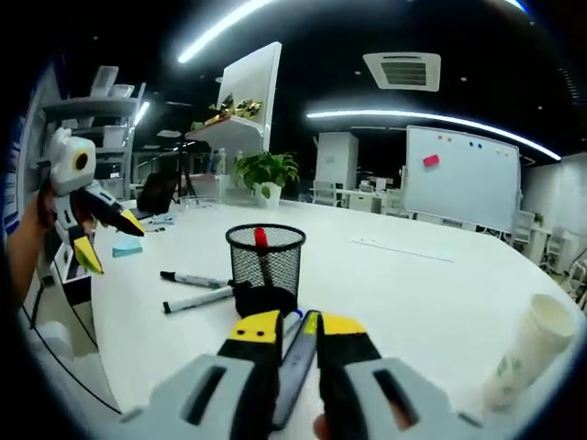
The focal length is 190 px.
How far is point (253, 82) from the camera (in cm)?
123.6
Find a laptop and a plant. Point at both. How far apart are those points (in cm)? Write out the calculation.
Laptop: at (153, 201), depth ≈ 74.3 cm
Plant: at (263, 167), depth ≈ 94.5 cm
Offset in the image plane ≈ 56.3 cm
Depth offset = 94.5 - 74.3 = 20.2 cm
Distance = √(offset in the image plane² + depth offset²) = √(56.3² + 20.2²) = 59.8 cm
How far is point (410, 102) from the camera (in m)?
2.770
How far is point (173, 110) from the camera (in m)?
0.806
